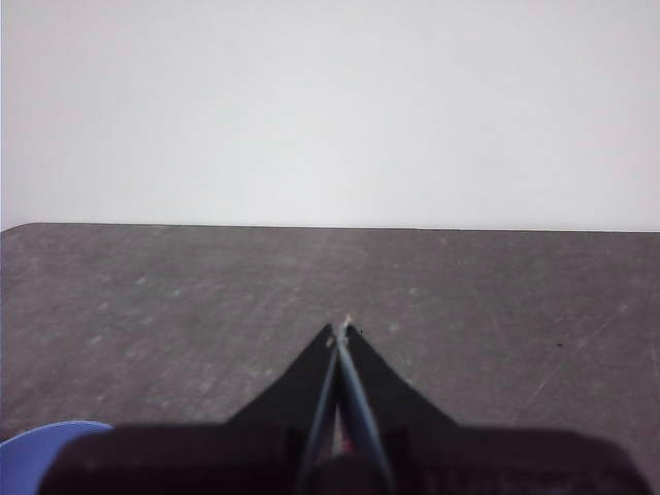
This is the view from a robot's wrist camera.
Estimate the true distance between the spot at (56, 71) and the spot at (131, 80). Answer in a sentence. Measured point to point, the spot at (56, 71) and the spot at (131, 80) are 141 millimeters apart.
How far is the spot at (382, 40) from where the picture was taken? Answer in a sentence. The depth of the spot at (382, 40) is 686 millimeters.
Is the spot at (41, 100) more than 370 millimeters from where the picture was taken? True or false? true
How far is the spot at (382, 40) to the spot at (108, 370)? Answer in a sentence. As the crow flies, the spot at (382, 40) to the spot at (108, 370) is 575 millimeters.
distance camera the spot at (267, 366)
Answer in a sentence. The spot at (267, 366) is at a depth of 533 millimeters.
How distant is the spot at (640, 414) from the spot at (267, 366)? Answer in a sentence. The vector from the spot at (267, 366) to the spot at (640, 414) has a length of 377 millimeters.
